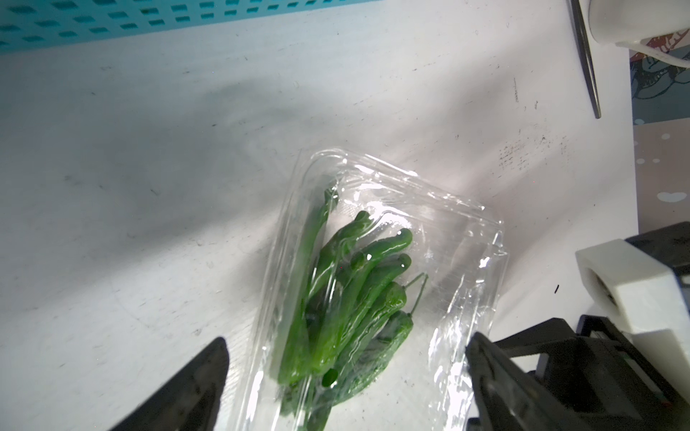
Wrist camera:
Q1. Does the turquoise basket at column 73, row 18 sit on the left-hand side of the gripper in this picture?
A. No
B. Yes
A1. B.

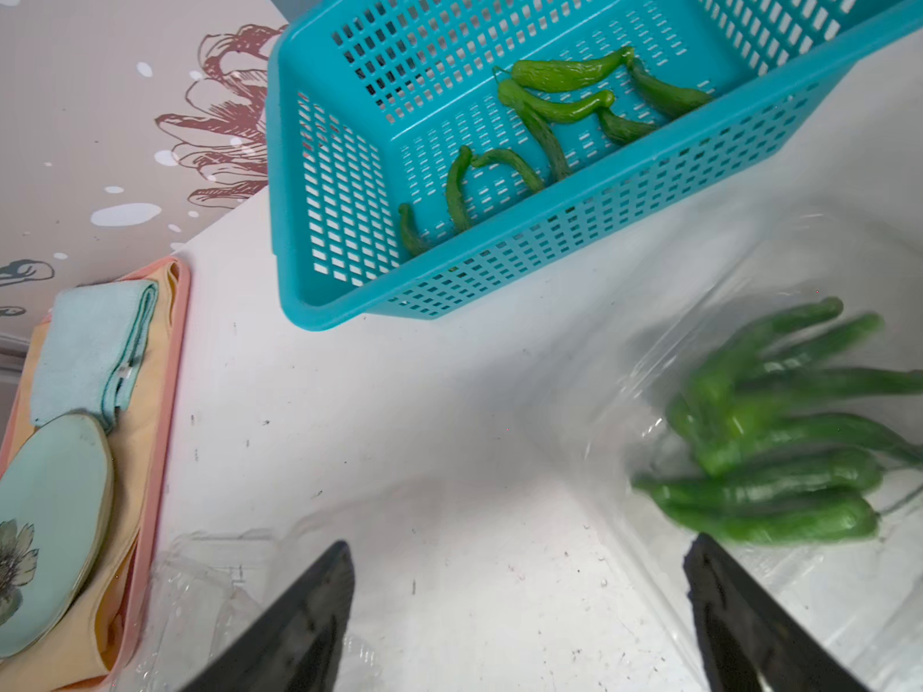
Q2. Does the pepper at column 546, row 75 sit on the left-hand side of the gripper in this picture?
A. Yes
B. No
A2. B.

